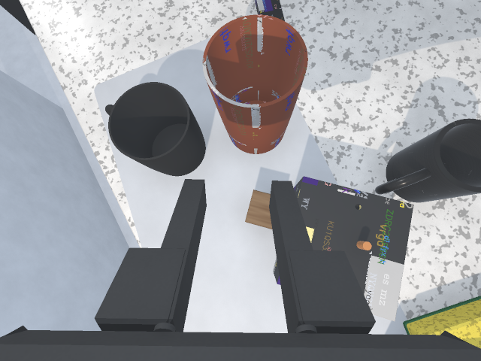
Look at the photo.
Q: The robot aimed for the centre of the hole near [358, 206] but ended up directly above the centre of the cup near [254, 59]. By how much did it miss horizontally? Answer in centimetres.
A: 15.6
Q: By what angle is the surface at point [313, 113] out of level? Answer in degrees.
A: 0
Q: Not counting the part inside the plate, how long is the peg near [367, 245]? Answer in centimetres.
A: 1.4
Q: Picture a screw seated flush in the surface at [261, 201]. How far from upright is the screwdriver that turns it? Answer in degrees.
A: 0
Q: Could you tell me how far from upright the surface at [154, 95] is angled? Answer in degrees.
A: 0
